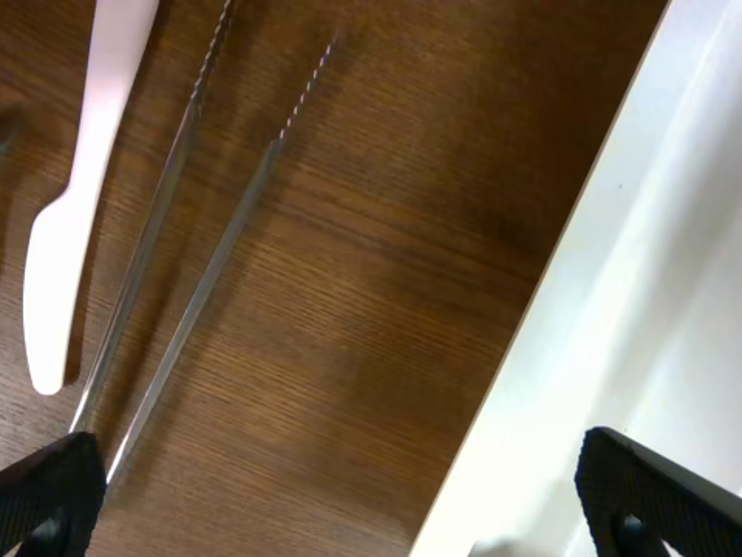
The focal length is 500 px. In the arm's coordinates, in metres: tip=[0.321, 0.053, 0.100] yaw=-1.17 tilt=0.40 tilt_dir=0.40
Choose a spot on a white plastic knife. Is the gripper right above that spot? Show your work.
White plastic knife: pixel (56, 311)
Spot straight below the gripper: (341, 347)
Gap right in the picture ≈ -0.113 m
Gap up in the picture ≈ 0.013 m
Picture right, in the arm's axes = (cos(yaw), sin(yaw)) = (cos(-1.17), sin(-1.17)) = (0.390, -0.921)
Picture up, in the arm's axes = (-sin(yaw), cos(yaw)) = (0.921, 0.390)
Move = gap right × picture right + gap up × picture up = -0.113 × (0.390, -0.921) + 0.013 × (0.921, 0.390) = (-0.032, 0.109) m
New position = tip + move = (0.321, 0.053) + (-0.032, 0.109) = (0.289, 0.162) m
Distance to move = √((-0.032)² + 0.109²) = 0.114 m
Lined up (within 0.02 m)? 0.114 ≥ 0.02, so no
